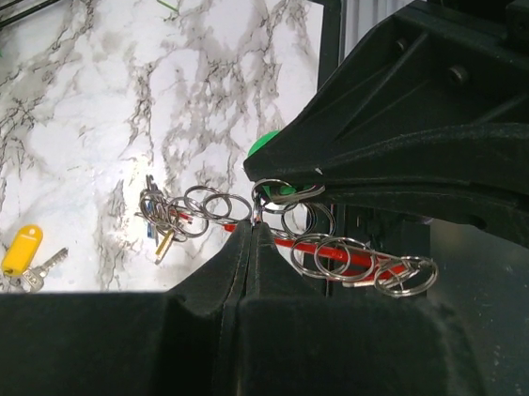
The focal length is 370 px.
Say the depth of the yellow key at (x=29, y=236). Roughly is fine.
35 centimeters
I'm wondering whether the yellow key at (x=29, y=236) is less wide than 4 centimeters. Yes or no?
Yes
